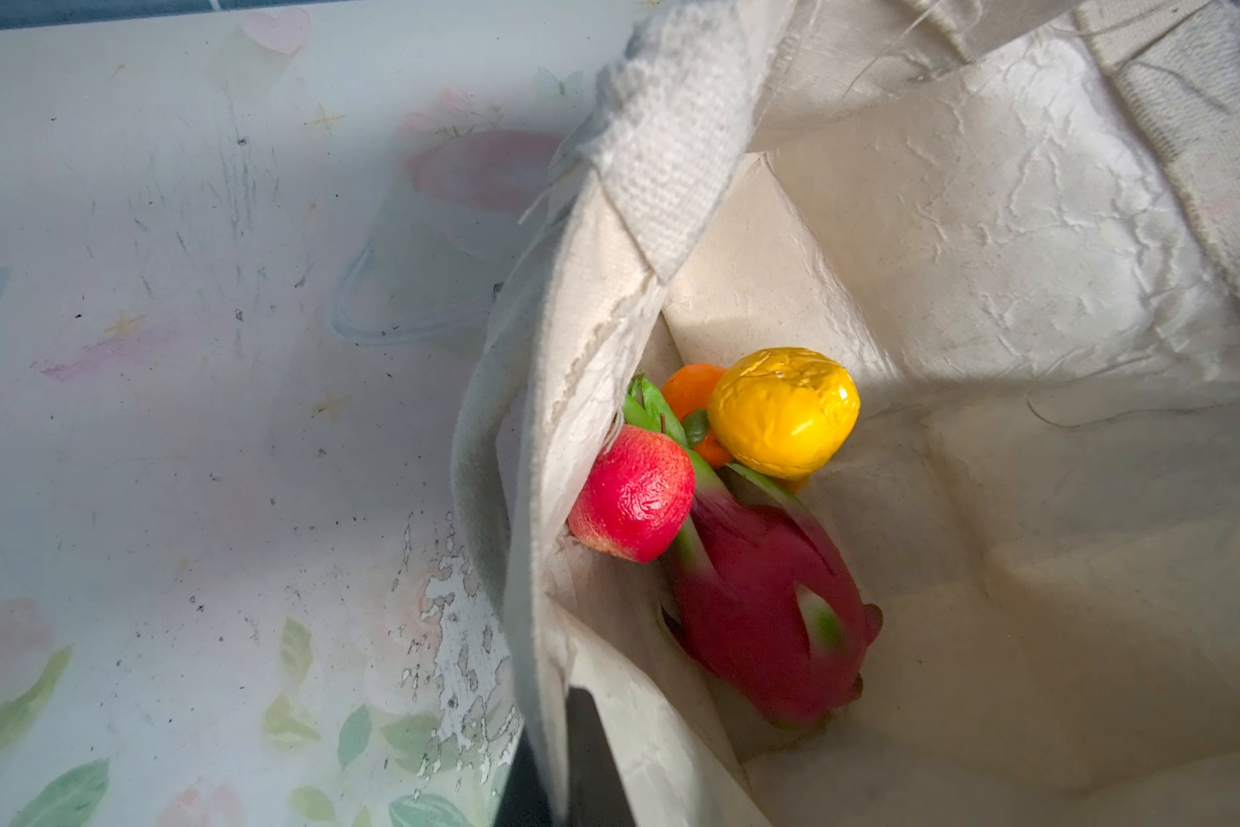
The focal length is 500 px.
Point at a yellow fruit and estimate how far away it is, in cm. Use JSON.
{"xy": [781, 409], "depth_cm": 20.6}
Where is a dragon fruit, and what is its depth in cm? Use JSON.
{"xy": [777, 625], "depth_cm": 20.1}
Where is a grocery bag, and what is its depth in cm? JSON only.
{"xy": [934, 158], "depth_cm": 19.8}
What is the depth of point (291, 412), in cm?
31.0
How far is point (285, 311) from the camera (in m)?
0.329
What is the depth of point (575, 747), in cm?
7.6
